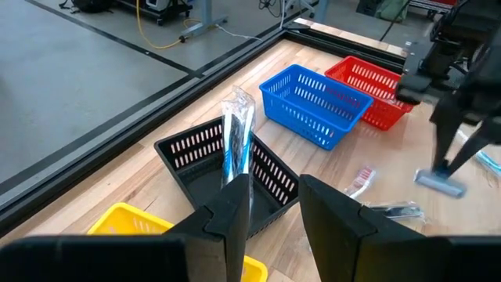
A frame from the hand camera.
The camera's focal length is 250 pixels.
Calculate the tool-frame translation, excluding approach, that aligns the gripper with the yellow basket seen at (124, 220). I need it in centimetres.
left by 13.3; down by 9.5
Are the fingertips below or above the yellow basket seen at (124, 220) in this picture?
above
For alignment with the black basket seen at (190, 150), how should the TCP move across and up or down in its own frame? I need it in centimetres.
left by 9.2; down by 6.5
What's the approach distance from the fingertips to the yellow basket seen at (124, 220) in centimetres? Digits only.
10.2
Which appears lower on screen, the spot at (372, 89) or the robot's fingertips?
the robot's fingertips
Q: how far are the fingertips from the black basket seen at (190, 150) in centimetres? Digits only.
23.8
